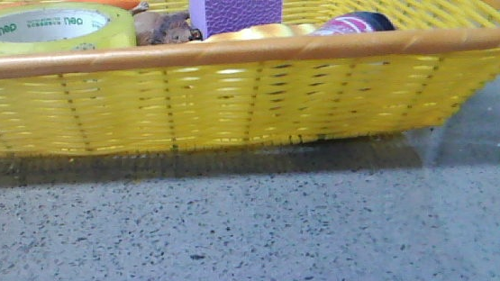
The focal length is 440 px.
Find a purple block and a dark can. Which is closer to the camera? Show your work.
Purple block: pixel (213, 17), depth ≈ 32.2 cm
Dark can: pixel (355, 22), depth ≈ 25.9 cm
Comparison: 25.9 < 32.2
Answer: dark can
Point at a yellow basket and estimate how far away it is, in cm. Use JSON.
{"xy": [283, 90], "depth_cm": 20.7}
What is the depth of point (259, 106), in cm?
21.6
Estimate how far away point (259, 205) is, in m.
0.219
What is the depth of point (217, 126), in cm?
23.0
